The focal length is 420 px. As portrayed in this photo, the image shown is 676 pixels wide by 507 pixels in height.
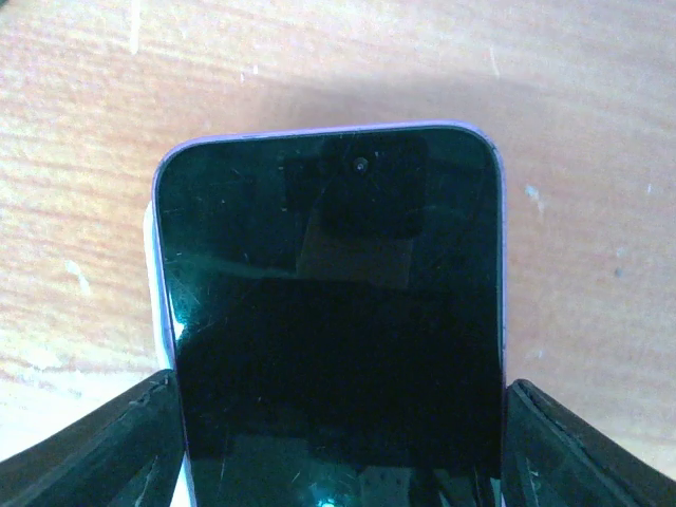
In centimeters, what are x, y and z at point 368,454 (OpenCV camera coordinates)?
(0.6, 4.3, 8.7)

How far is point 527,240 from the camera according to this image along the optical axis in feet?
0.400

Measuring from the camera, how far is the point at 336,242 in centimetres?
8.3

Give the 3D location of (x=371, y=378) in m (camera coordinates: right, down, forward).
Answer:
(0.007, 0.026, 0.085)

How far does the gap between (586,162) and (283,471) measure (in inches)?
4.70

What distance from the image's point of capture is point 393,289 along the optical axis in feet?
0.274

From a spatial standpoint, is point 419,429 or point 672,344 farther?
point 672,344

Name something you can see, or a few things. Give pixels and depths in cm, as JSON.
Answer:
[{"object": "dark-screened phone", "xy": [338, 317], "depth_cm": 8.4}]

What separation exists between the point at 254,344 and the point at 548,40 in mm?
123

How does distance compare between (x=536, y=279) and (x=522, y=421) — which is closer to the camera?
(x=522, y=421)

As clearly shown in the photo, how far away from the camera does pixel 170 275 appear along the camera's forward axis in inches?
3.32

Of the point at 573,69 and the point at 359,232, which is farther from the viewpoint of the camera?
the point at 573,69

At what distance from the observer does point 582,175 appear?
0.404 feet

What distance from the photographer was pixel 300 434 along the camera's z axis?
8.7 cm

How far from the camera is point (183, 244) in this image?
0.083 metres

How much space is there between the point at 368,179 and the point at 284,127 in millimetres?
52

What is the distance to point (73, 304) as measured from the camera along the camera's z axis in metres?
0.119

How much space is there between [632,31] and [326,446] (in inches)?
5.82
